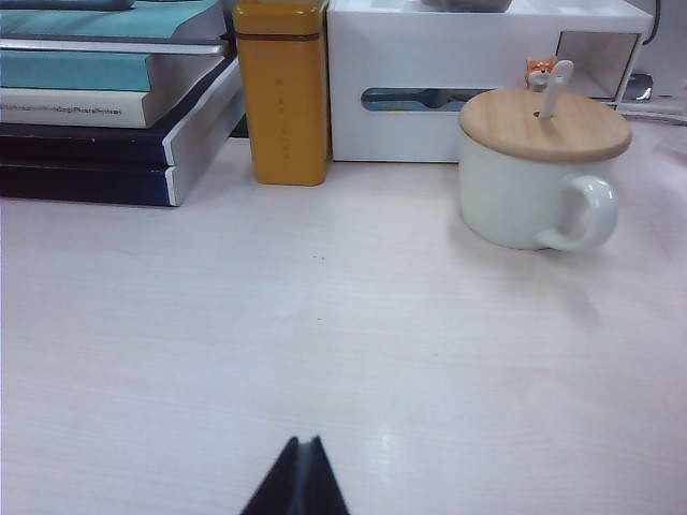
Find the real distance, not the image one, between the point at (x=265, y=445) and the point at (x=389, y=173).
Around 0.264m.
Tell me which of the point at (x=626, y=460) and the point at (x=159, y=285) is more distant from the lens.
The point at (x=159, y=285).
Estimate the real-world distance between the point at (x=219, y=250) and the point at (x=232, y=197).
Around 0.069m.
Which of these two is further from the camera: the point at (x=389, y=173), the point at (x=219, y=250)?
The point at (x=389, y=173).
